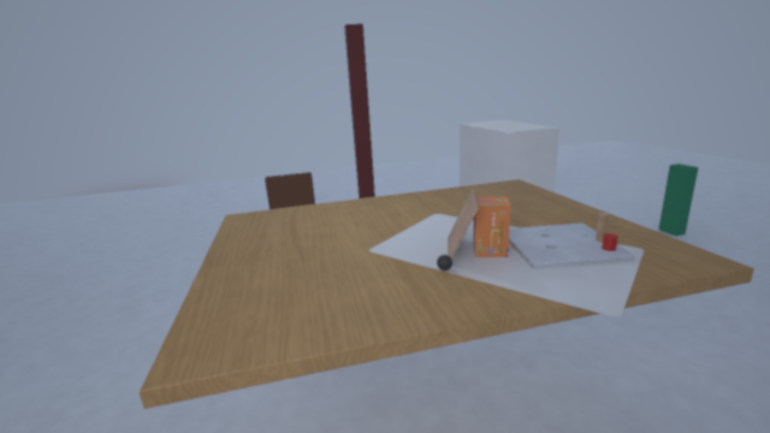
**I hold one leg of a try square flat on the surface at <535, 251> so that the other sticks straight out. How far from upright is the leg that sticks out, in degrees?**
0

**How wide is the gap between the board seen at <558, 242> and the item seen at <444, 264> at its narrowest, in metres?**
0.144

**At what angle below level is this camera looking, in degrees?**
19

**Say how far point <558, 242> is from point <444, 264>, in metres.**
0.261

